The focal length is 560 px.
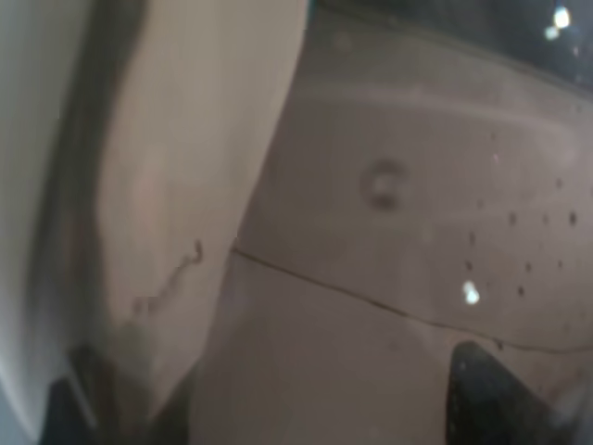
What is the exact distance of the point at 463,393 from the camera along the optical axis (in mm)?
106

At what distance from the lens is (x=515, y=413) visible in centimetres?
9.0

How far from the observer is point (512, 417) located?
8.9cm
